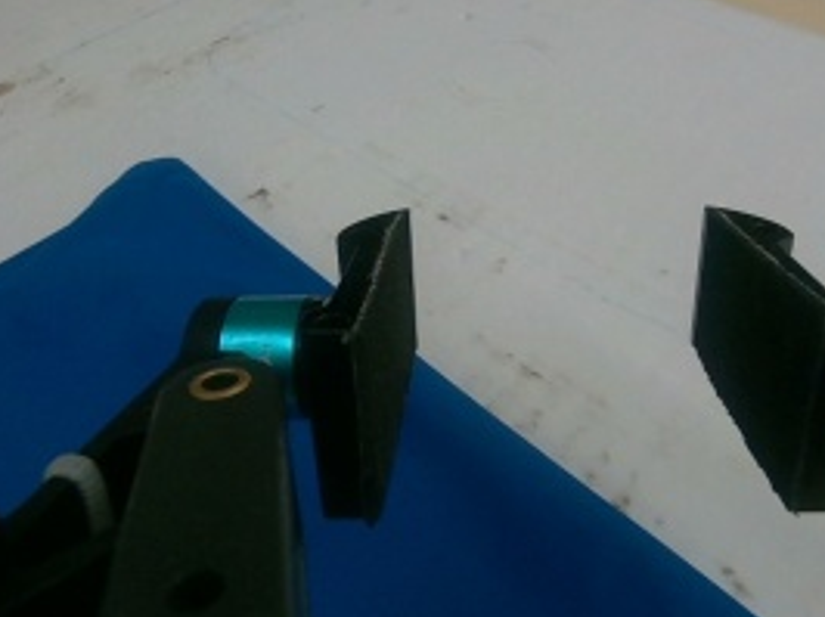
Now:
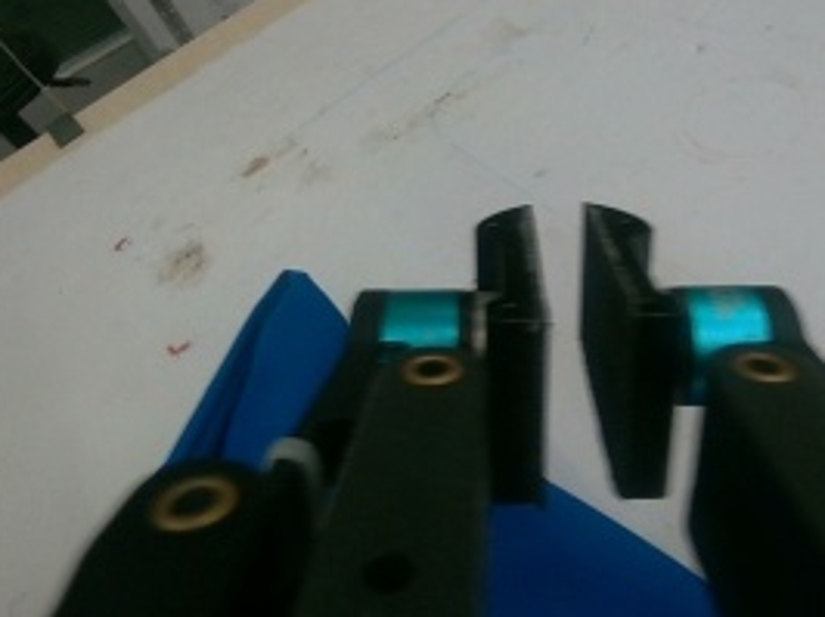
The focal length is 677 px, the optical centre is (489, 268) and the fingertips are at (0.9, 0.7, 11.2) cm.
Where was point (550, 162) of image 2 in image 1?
[328, 99]
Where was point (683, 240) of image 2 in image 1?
[451, 164]
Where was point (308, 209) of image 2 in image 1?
[63, 133]
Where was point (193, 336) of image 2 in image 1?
out of view
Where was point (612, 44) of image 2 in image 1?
[391, 7]
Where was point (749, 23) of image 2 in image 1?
[510, 1]
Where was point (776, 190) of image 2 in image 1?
[530, 128]
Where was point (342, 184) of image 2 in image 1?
[105, 111]
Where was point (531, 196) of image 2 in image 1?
[309, 127]
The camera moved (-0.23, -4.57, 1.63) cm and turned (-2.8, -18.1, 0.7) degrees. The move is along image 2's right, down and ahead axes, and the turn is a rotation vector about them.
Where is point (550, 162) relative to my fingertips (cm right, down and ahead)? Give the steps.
Same point in image 1: (328, 99)
Lens distortion: small
With the camera's turn undone = (328, 99) rotated by (2.8, 18.1, -0.7) degrees = (542, 68)
Parallax in y = 68 − 162 = -94 px
Pixels from centre = 68 − 268 = -200 px
Depth = (focal length × move down − pixels from centre × move ahead) / parallax = (677 × (-4.57) − (-200) × 1.63) / (-94) = (-3093.89 − (-326)) / (-94) = -2767.89 / (-94) = 29.4 cm
Right of the camera = (x − centre x) × depth / focal length = (550 − 489) × 29.4 / 677 = 2.6 cm
Down from the camera = (y − centre y) × depth / focal length = (162 − 268) × 29.4 / 677 = -4.6 cm
From the fingertips = (right, down, depth) − fingertips = (2.6, -4.6, 29.4) − (0.9, 0.7, 11.2) = (1.7, -5.3, 18.2) cm
Is that point where the fingertips would close? no
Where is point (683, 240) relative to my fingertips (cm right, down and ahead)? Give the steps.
Same point in image 1: (451, 164)
Lens distortion: small
With the camera's turn undone = (451, 164) rotated by (2.8, 18.1, -0.7) degrees = (668, 125)
Parallax in y = 125 − 240 = -115 px
Pixels from centre = 125 − 268 = -143 px
Depth = (focal length × move down − pixels from centre × move ahead) / parallax = (677 × (-4.57) − (-143) × 1.63) / (-115) = (-3093.89 − (-233.09)) / (-115) = -2860.8 / (-115) = 24.9 cm
Right of the camera = (x − centre x) × depth / focal length = (683 − 489) × 24.9 / 677 = 7.1 cm
Down from the camera = (y − centre y) × depth / focal length = (240 − 268) × 24.9 / 677 = -1.0 cm
From the fingertips = (right, down, depth) − fingertips = (7.1, -1.0, 24.9) − (0.9, 0.7, 11.2) = (6.2, -1.7, 13.7) cm
Is that point where the fingertips would close? no
